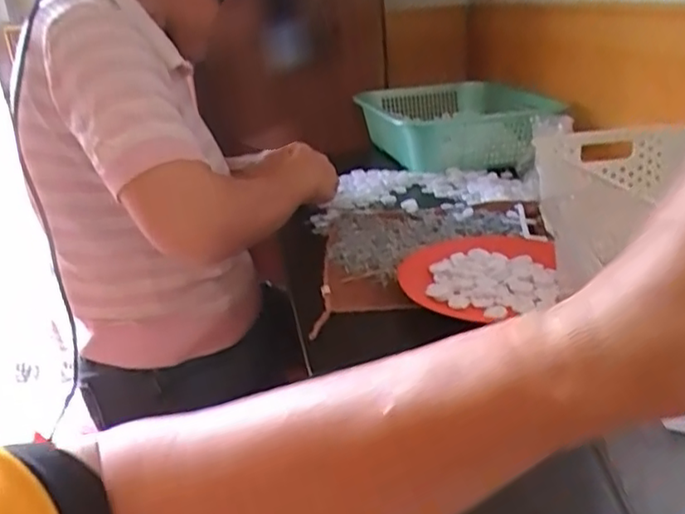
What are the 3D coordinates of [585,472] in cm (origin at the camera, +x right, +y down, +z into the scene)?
(13.7, 12.2, 36.6)

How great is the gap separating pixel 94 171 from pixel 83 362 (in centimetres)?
28.9

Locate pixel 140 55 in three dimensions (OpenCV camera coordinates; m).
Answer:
(-0.208, -0.207, 0.665)

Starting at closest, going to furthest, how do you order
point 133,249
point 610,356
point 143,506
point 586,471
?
point 610,356 → point 143,506 → point 586,471 → point 133,249

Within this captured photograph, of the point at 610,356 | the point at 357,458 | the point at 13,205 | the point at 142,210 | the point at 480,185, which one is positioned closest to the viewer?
the point at 610,356

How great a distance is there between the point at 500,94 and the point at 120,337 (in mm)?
799

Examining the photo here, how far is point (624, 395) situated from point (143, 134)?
55.7cm

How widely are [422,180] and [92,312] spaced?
0.559 meters

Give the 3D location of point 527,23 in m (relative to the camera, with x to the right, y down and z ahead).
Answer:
(0.368, -0.464, 1.284)

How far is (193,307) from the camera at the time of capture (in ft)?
2.852

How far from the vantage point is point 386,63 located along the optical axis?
4.970 ft

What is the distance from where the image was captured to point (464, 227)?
0.848m

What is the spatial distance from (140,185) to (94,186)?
0.284ft

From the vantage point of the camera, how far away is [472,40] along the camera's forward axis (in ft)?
5.004

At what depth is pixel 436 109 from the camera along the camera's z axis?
145.7 centimetres

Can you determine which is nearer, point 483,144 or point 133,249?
point 133,249

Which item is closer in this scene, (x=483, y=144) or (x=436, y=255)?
(x=436, y=255)

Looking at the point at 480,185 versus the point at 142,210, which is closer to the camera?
the point at 142,210

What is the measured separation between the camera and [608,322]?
0.193m

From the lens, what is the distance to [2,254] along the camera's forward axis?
1.002m

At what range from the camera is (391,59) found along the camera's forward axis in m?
1.519

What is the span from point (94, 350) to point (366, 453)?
73.7 centimetres

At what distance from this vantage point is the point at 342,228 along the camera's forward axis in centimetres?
85.8
